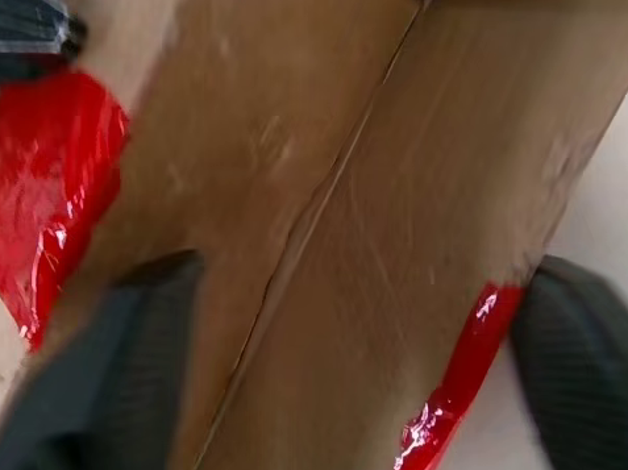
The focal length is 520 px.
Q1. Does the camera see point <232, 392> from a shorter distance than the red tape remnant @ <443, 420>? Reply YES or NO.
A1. NO

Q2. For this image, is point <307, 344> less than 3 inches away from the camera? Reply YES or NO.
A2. NO

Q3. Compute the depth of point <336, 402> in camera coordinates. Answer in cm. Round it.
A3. 10 centimetres

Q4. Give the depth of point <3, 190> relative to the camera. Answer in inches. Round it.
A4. 4 inches

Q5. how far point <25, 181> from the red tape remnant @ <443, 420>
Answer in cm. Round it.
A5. 8 centimetres

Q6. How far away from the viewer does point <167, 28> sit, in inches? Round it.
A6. 3 inches

